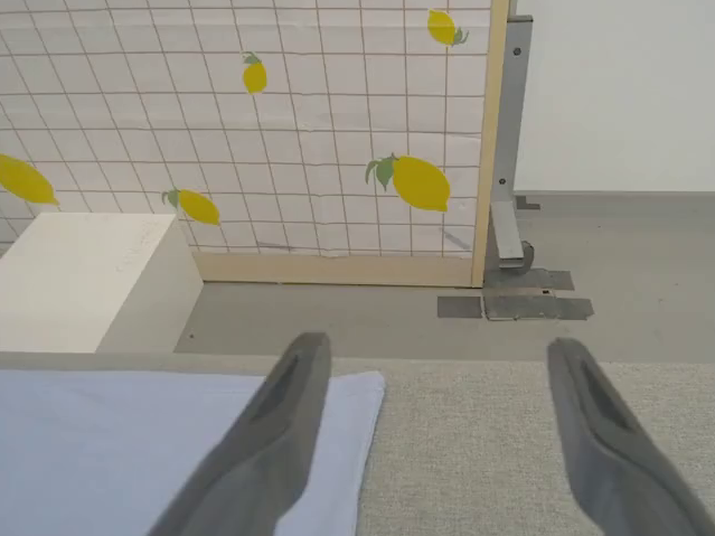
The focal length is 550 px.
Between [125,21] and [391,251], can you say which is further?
[391,251]

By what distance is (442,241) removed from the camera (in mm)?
797

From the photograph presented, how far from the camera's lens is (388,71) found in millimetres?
646

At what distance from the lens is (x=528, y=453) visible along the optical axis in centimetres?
28.0

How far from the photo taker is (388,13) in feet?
1.986

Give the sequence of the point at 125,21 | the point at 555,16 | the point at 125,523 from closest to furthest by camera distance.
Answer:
the point at 125,523 < the point at 125,21 < the point at 555,16

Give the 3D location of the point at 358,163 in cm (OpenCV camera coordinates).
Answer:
(0.3, -13.5, 73.4)

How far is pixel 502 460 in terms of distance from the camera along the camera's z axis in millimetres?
279

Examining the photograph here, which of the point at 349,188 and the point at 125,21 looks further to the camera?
the point at 349,188

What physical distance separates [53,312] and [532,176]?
0.716m

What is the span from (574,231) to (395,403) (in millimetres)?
727

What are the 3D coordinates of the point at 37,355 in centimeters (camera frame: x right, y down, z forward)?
(-22.1, 6.1, 40.1)

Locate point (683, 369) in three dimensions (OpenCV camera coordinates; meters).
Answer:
(0.210, 0.066, 0.332)

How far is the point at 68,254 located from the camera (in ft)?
2.589

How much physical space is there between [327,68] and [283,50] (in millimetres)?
52

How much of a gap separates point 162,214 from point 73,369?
0.483 metres

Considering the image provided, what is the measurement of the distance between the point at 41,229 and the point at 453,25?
0.635m

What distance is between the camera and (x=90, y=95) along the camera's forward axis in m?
0.725

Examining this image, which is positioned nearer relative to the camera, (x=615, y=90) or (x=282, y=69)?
(x=282, y=69)

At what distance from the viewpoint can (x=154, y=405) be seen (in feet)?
1.074

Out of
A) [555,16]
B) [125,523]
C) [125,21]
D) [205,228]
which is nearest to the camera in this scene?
[125,523]

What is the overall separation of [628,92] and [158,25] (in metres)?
0.634

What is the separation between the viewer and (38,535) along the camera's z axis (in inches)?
10.62
